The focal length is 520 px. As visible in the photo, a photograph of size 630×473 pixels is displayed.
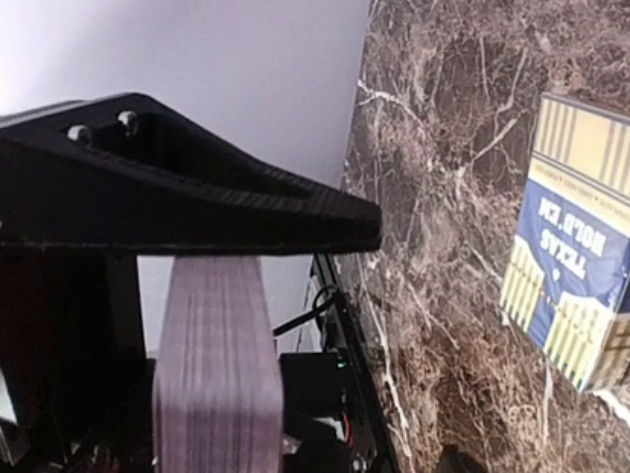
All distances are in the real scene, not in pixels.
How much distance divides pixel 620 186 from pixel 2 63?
20.98 inches

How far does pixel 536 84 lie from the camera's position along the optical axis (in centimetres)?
21.5

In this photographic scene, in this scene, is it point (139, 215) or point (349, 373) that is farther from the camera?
point (349, 373)

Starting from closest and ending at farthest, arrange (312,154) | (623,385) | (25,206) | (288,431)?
(25,206), (288,431), (623,385), (312,154)

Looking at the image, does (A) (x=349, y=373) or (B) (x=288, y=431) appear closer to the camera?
(B) (x=288, y=431)

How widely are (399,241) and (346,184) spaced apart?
0.504 feet

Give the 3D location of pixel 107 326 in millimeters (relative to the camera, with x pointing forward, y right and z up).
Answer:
(140, -59, -26)

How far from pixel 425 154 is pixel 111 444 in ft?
0.891

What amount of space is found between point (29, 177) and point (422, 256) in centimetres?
28.6

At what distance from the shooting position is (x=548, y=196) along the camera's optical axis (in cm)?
18.1

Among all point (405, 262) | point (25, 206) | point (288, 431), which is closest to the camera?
point (25, 206)

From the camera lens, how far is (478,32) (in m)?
0.262

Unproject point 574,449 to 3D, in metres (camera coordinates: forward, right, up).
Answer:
(0.181, 0.105, -0.086)

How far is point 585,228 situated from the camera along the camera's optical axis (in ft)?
0.527

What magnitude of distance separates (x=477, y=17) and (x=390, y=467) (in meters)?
0.320

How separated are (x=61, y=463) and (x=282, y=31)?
1.460 ft

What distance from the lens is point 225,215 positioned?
0.305 ft

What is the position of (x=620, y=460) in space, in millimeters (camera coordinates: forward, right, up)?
(156, 111, -81)

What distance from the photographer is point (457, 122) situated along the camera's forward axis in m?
0.293

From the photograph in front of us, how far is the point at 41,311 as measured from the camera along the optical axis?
10.8 cm

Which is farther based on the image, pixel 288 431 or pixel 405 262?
pixel 405 262

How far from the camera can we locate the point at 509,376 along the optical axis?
0.772 feet

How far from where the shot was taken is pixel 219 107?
51.1 centimetres
